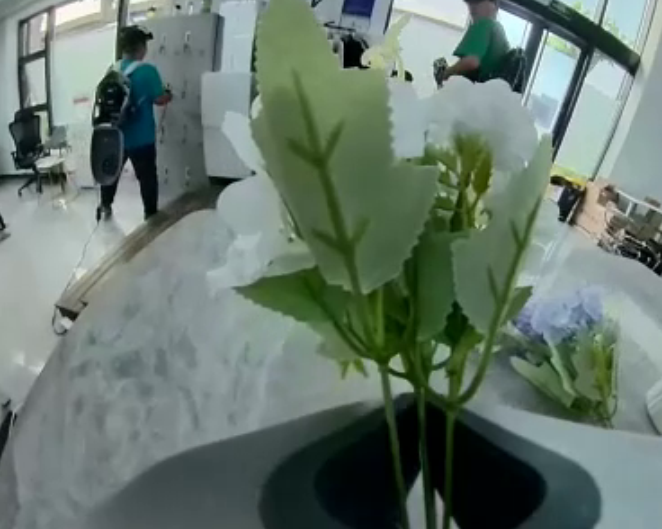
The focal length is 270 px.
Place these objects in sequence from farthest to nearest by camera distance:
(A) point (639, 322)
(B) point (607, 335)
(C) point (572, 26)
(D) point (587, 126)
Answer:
(D) point (587, 126) → (C) point (572, 26) → (A) point (639, 322) → (B) point (607, 335)

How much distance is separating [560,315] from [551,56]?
3.895 meters

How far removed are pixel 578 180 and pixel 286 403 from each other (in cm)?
423.5

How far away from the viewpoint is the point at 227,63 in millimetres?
2228

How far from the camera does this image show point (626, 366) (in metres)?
0.205

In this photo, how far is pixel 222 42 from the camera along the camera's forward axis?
2.141m

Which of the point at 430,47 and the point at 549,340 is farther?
the point at 430,47

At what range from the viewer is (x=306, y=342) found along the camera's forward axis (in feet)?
0.871

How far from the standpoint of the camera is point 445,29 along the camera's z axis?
7.273 feet

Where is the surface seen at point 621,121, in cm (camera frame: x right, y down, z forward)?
(373.3, -204.0, 203.3)

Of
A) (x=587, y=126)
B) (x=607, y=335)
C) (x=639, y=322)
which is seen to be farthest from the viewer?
(x=587, y=126)

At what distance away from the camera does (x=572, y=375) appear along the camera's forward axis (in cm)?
16.7

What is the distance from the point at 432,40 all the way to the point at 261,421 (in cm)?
348.5

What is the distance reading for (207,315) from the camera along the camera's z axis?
0.946 feet

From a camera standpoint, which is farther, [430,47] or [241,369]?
[430,47]

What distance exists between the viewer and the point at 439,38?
2.286 metres

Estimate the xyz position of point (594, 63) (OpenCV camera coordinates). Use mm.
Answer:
(3069, -2644, 1867)

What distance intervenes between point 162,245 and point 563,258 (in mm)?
715

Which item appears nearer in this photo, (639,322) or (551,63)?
(639,322)

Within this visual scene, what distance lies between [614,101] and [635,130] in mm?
511

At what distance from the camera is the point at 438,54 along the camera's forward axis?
93.89 inches

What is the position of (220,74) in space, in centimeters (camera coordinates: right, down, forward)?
(-105.4, -161.0, 215.3)

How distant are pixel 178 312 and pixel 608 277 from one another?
28.99 inches
